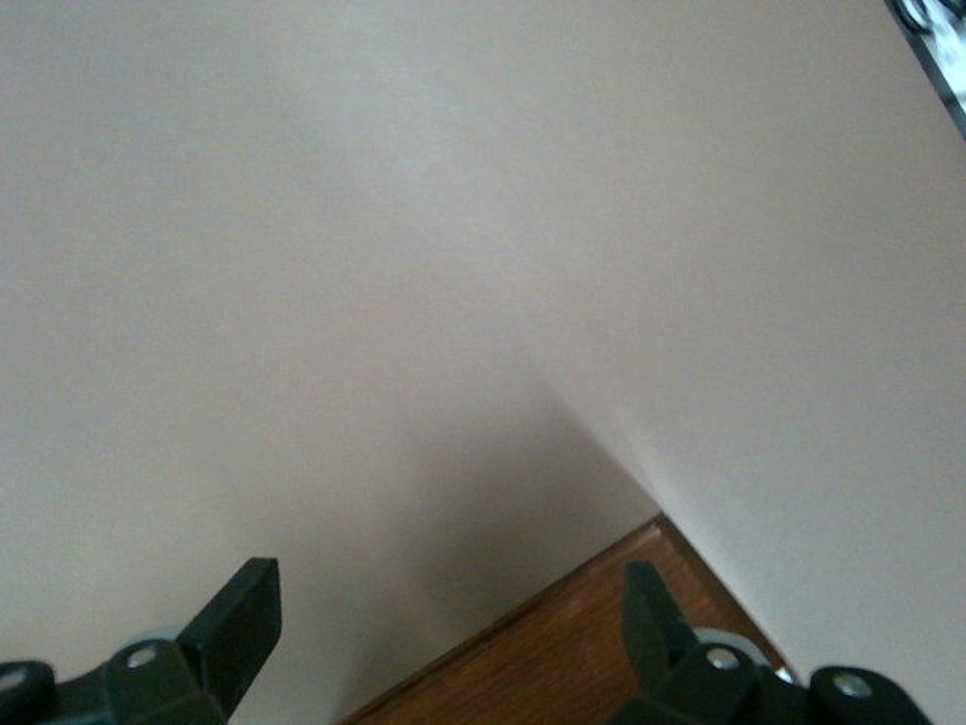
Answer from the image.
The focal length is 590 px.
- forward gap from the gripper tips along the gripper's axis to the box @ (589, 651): 0.205 meters.
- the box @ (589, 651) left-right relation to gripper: Right.
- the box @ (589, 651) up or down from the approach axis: Down.
